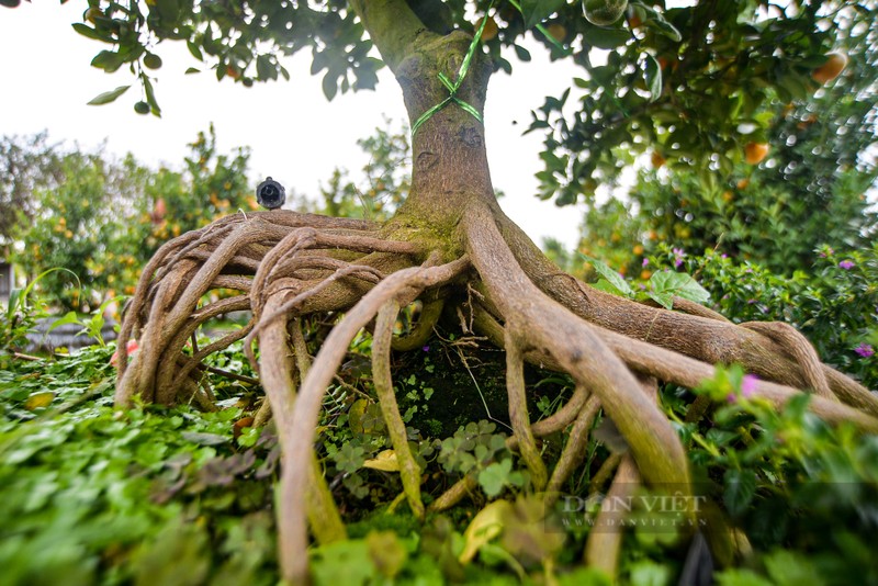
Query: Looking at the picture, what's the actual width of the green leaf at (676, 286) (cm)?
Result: 5.0 cm
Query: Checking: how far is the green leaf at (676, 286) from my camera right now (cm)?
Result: 64.9 cm
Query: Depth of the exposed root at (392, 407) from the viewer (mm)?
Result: 451 mm
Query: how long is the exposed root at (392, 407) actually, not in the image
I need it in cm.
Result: 20.2 cm
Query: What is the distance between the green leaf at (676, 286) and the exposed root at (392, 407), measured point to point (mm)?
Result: 434 mm
